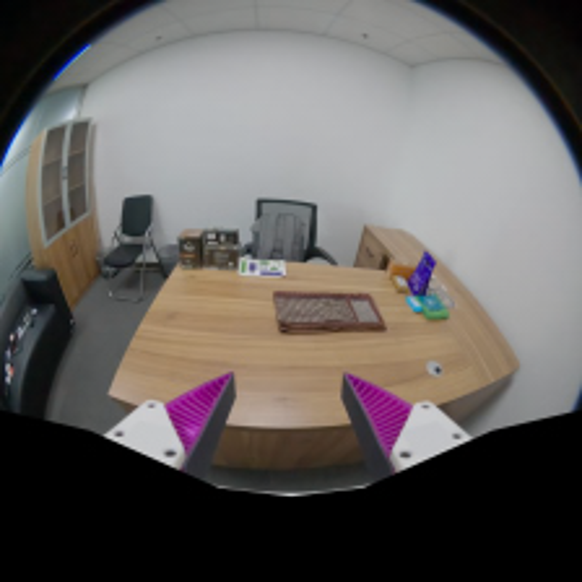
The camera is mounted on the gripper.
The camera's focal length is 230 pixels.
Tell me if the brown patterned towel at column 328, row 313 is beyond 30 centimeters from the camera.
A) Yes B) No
A)
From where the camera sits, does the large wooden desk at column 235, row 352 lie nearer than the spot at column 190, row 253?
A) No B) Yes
B)
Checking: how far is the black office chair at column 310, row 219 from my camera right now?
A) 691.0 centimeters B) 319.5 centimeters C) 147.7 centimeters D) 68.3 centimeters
C)
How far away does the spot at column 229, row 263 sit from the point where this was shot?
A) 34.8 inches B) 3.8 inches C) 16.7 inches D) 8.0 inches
A)
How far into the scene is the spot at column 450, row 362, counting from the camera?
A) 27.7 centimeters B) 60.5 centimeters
B)
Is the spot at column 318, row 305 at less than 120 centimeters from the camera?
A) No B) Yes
B)
